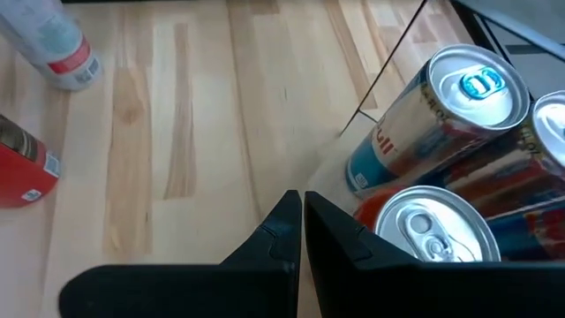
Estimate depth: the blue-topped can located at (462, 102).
13.8 cm
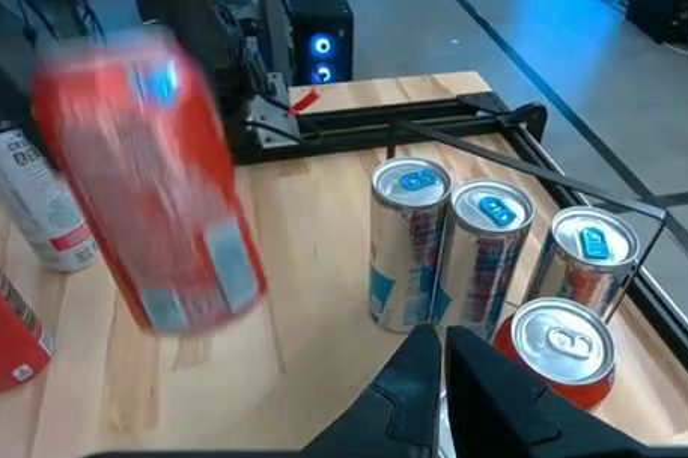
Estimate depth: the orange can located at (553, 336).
25.5 cm
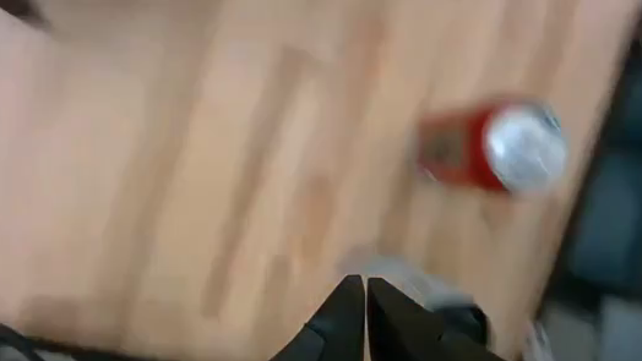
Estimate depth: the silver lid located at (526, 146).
24.2 cm
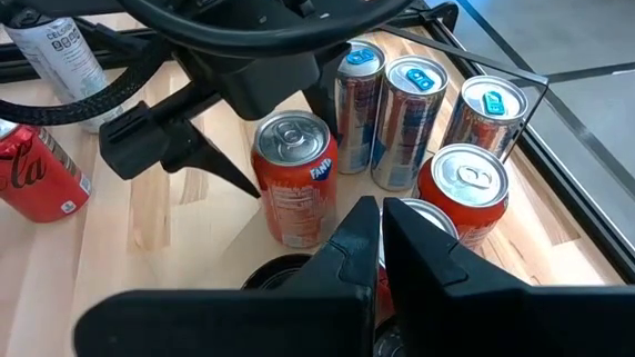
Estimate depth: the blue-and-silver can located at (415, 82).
29.2 cm
